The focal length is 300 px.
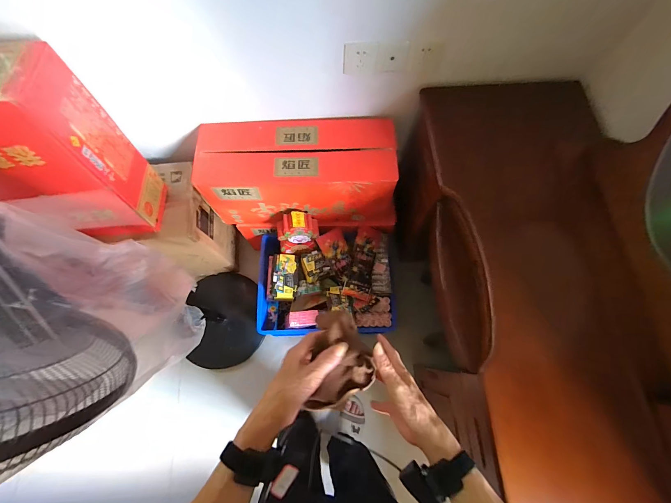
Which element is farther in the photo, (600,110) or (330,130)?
(330,130)

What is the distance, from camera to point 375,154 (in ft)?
3.037

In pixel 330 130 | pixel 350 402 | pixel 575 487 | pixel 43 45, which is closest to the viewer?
pixel 43 45

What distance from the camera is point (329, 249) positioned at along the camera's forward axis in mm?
1097

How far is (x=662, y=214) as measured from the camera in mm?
873

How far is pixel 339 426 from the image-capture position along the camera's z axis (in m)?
1.151

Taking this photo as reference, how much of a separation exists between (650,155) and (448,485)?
74.0 cm

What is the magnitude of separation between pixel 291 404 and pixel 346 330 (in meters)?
0.167

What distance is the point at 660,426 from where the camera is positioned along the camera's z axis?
55.5 centimetres

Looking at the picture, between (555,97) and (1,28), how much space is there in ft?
4.433

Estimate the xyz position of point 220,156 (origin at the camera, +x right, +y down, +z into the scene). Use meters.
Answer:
(-0.368, -0.302, 0.961)

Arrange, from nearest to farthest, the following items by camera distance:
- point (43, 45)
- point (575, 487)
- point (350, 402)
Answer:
point (43, 45) < point (575, 487) < point (350, 402)

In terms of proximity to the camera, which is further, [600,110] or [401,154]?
[401,154]

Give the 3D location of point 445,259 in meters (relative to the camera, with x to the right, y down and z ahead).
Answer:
(0.306, 0.021, 0.836)

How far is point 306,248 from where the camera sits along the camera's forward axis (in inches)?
45.59

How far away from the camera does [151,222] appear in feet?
3.104

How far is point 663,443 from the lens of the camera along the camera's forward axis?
0.559 metres

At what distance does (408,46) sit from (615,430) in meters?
0.991

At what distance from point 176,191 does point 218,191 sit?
0.211m

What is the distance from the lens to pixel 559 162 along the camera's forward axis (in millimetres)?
798

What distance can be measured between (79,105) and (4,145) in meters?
0.169

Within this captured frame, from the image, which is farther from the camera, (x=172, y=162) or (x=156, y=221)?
(x=172, y=162)

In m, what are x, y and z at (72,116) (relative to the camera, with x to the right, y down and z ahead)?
(-0.590, -0.304, 0.676)
